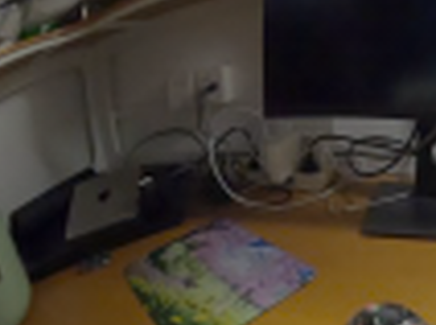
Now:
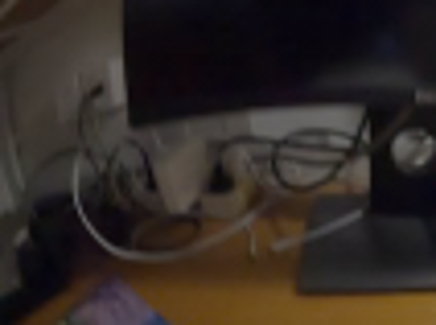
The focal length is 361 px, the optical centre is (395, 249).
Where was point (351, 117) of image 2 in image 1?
[405, 128]
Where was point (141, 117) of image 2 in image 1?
[270, 111]
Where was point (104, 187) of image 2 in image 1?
[209, 161]
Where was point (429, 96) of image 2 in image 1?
out of view
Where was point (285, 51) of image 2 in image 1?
[370, 84]
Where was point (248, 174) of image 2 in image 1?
[329, 164]
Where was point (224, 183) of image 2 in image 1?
[312, 166]
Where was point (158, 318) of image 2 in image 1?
[262, 241]
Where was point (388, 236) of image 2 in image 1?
[424, 208]
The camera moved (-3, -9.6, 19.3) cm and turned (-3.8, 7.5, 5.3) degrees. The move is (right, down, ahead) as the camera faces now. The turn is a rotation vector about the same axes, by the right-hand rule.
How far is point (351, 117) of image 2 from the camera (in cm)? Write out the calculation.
Match in image 1: (405, 128)
Lens distortion: too large to triangulate
Depth: about 54.1 cm
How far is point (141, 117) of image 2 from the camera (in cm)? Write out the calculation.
Match in image 1: (270, 111)
Lens distortion: too large to triangulate
Depth: about 24.9 cm
